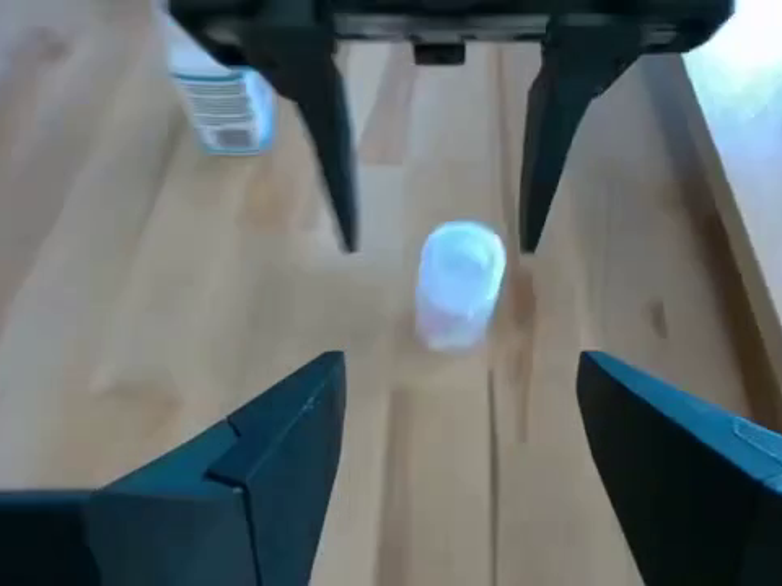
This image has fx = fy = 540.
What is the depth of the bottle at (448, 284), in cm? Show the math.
True size ≈ 3.0 cm
Edge pixels: (417, 280), (499, 291)
Size in the image = √((499 − 417)² + (291 − 280)²) = 83 px
Depth = focal length × true size ÷ size in the image = 540 × 3.0 ÷ 83 = 19.5 cm
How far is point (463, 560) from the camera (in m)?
0.195
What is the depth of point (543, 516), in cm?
20.4
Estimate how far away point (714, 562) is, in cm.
6.7
